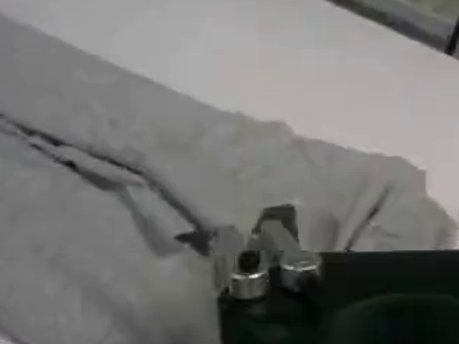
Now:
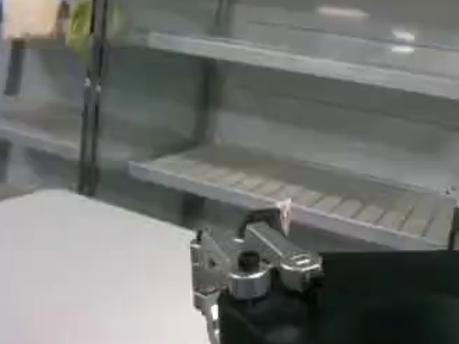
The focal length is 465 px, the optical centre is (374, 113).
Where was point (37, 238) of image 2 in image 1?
out of view
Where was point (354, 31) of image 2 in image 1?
out of view
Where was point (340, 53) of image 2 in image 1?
out of view
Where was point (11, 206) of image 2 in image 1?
out of view
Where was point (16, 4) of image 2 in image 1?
out of view
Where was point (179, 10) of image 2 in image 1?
out of view
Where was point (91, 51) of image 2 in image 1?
out of view
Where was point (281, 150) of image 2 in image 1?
out of view
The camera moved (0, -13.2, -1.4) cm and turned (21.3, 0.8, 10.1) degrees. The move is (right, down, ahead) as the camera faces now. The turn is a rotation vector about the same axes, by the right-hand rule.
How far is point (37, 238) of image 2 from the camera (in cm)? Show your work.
Same point in image 1: out of view, so can't triangulate
Estimated depth ~ 68.4 cm
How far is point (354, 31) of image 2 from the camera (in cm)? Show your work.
Same point in image 1: out of view, so can't triangulate
Estimated depth ~ 149.1 cm
